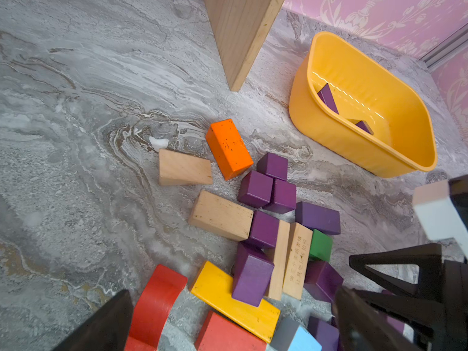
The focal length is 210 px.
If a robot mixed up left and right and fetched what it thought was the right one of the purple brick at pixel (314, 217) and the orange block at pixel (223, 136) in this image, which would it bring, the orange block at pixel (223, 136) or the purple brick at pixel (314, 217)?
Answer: The orange block
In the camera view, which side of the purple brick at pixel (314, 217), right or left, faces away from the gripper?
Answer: Right
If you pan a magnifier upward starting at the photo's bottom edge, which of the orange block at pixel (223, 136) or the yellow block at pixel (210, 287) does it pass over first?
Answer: The yellow block
